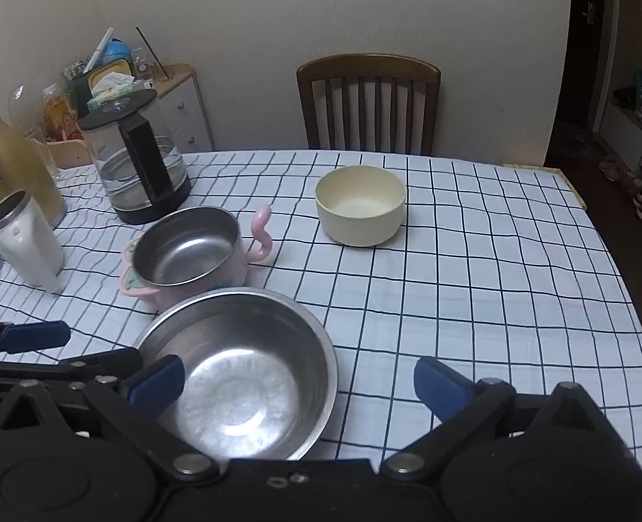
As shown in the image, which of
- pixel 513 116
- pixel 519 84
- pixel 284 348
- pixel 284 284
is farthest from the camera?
pixel 513 116

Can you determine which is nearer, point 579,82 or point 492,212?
point 492,212

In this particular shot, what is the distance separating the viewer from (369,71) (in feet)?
3.345

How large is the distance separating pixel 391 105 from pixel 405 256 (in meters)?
0.869

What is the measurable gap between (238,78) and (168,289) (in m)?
1.047

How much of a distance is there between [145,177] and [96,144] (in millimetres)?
104

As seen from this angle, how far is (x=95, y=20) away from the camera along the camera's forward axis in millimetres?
913

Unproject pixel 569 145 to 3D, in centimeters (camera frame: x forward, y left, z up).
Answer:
(211.0, -184.9, 86.6)

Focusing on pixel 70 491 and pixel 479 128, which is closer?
pixel 70 491

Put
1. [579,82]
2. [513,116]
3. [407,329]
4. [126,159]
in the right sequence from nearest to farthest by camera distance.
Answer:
[407,329]
[126,159]
[513,116]
[579,82]

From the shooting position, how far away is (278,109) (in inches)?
47.14

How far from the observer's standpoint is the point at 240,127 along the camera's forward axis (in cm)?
126.7

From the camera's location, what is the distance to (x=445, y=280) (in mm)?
390

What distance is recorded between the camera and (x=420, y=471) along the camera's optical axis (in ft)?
0.175

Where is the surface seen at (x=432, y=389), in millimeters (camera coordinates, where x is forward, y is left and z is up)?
(115, -39, -44)

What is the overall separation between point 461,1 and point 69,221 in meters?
1.167

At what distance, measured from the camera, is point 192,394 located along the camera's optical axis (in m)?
0.312

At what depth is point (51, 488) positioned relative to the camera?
37 mm

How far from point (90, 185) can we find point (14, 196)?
243 mm

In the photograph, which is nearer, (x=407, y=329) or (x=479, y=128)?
(x=407, y=329)

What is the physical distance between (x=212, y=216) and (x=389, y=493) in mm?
390

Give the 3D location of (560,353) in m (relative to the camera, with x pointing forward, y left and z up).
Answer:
(0.307, -0.251, -0.092)

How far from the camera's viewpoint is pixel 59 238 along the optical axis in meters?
0.512
